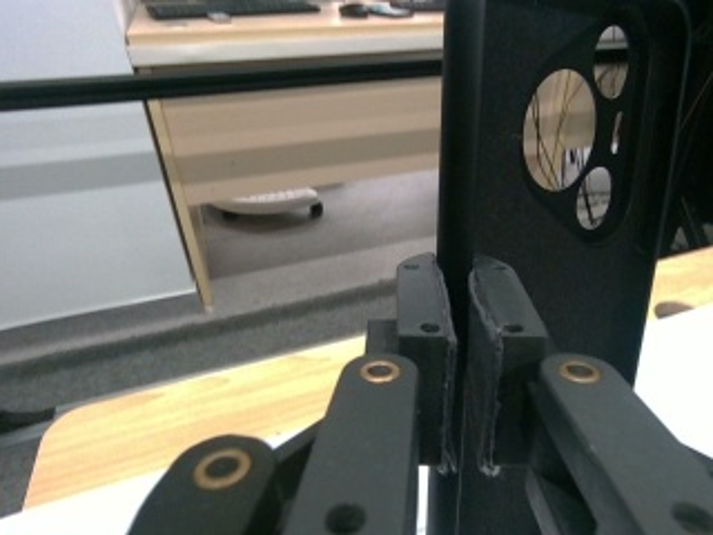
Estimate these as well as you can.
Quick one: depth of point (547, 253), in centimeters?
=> 14.0 cm.
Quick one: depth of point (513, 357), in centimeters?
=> 7.5 cm.
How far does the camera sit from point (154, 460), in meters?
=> 0.347 m.
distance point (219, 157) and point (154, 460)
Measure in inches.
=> 41.2 in.
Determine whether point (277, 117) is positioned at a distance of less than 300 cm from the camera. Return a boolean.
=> True
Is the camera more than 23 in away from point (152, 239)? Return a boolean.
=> True
